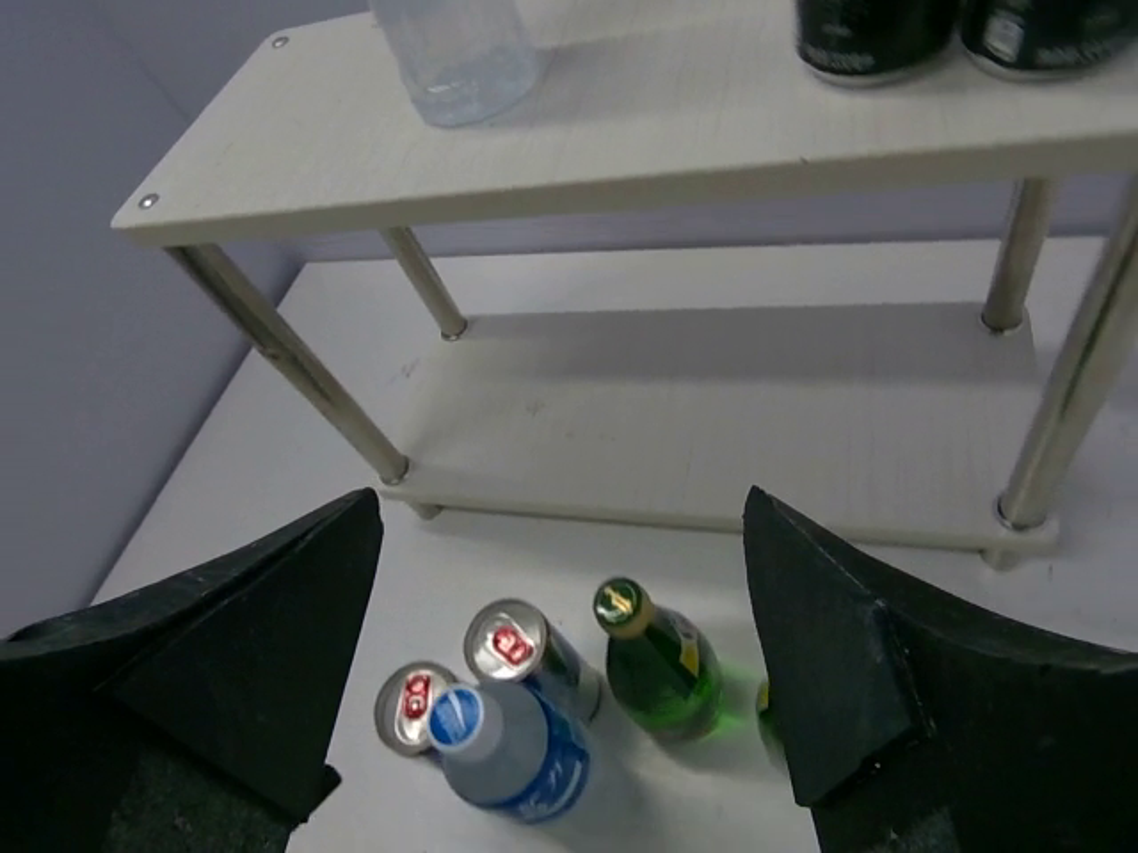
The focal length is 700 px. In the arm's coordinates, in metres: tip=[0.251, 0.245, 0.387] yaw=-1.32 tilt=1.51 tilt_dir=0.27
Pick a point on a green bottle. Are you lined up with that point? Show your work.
Green bottle: pixel (665, 676)
Spot straight below the gripper: (758, 793)
Gap right in the picture ≈ -0.031 m
Gap up in the picture ≈ 0.041 m
Picture right, in the arm's axes = (cos(yaw), sin(yaw)) = (cos(-1.32), sin(-1.32)) = (0.248, -0.969)
Picture up, in the arm's axes = (-sin(yaw), cos(yaw)) = (0.969, 0.248)
Move = gap right · picture right + gap up · picture up = -0.031 · (0.248, -0.969) + 0.041 · (0.969, 0.248) = (0.032, 0.040) m
Target = tip + move = (0.251, 0.245) + (0.032, 0.040) = (0.283, 0.285) m
Length of the move = √(0.032² + 0.040²) = 0.051 m
Lined up (within 0.02 m)? 0.051 ≥ 0.02, so no
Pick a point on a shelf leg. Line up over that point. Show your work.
Shelf leg: pixel (1028, 214)
Spot straight below the gripper: (758, 793)
Gap right in the picture ≈ 0.223 m
Gap up in the picture ≈ 0.285 m
Picture right, in the arm's axes = (cos(yaw), sin(yaw)) = (cos(-1.32), sin(-1.32)) = (0.248, -0.969)
Picture up, in the arm's axes = (-sin(yaw), cos(yaw)) = (0.969, 0.248)
Move = gap right · picture right + gap up · picture up = 0.223 · (0.248, -0.969) + 0.285 · (0.969, 0.248) = (0.331, -0.145) m
Target = tip + move = (0.251, 0.245) + (0.331, -0.145) = (0.582, 0.100) m
Length of the move = √(0.331² + (-0.145)²) = 0.361 m
Lined up already (within 0.02 m)? 0.361 ≥ 0.02, so no
